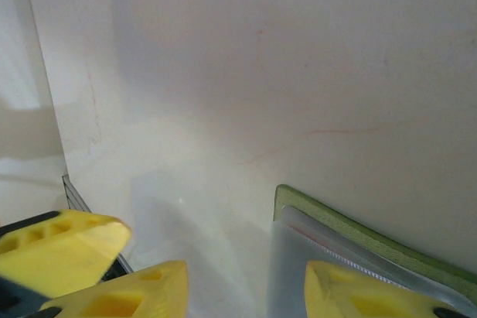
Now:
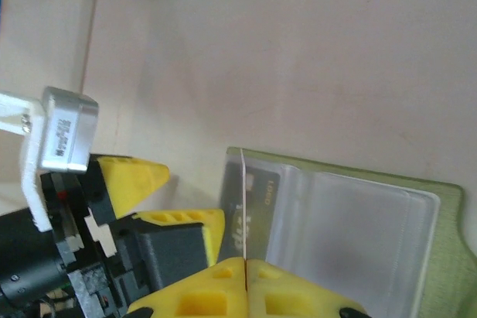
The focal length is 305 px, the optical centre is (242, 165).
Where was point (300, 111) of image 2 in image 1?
[468, 161]
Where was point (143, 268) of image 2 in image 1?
moved
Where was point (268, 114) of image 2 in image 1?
[369, 145]
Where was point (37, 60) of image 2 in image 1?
out of view
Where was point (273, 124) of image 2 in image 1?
[382, 168]
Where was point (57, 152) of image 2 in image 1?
moved
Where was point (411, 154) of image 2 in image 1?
out of view
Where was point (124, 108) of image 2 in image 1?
[93, 64]
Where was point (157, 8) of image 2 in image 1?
out of view
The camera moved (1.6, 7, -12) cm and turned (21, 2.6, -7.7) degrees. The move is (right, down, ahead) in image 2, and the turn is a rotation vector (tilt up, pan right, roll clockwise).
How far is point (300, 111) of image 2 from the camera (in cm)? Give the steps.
In image 1: (468, 161)
Lens distortion: small
With the camera's turn undone = (468, 161) rotated by (-21, -2.6, 7.7) degrees = (456, 308)
Shift in y = 308 - 111 = 197 px
Pixels from centre = 308 - 165 = 143 px
Depth = (focal length * move down - pixels from centre * move ahead) / shift = (305 * 7 - 143 * (-12)) / 197 = (2135 - (-1716)) / 197 = 3851 / 197 = 19.5 cm
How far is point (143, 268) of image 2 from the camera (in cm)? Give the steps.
In image 1: it moved, so can't triangulate
Estimated depth ~ 16.6 cm
